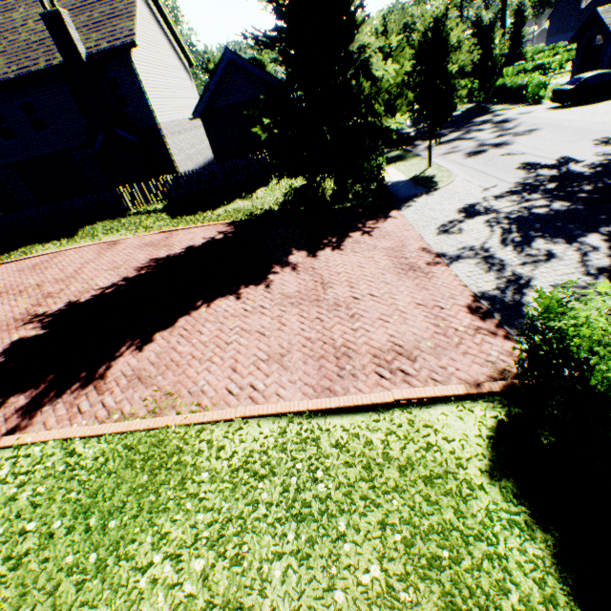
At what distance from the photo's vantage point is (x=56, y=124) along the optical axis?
56.1 ft

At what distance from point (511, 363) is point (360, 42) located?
12.1 meters

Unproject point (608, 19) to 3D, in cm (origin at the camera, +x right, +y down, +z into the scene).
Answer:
(2634, -2485, 2655)

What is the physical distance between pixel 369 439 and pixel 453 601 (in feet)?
5.88

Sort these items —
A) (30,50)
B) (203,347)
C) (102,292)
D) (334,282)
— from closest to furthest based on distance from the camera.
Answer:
(203,347), (334,282), (102,292), (30,50)

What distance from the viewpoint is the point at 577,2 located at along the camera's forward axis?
205 feet

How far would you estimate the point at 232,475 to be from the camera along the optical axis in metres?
4.00

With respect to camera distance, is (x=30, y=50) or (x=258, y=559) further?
(x=30, y=50)

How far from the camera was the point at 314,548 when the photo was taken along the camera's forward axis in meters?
3.28

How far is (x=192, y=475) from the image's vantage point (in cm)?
409

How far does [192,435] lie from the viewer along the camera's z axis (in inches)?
182

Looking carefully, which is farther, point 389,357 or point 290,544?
point 389,357

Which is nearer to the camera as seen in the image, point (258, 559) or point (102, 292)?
point (258, 559)

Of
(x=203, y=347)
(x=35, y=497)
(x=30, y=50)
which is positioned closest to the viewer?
(x=35, y=497)

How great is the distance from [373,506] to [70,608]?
3292mm

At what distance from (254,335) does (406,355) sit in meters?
3.09

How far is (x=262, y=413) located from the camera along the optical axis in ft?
15.8

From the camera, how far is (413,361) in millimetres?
5480

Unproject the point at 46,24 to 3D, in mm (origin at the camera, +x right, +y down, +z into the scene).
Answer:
(-12176, -13208, 14352)

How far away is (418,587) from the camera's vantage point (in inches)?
115

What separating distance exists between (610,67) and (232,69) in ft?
115

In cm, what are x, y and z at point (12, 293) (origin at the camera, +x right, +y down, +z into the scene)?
(-972, -40, 1015)

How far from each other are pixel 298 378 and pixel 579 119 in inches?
915
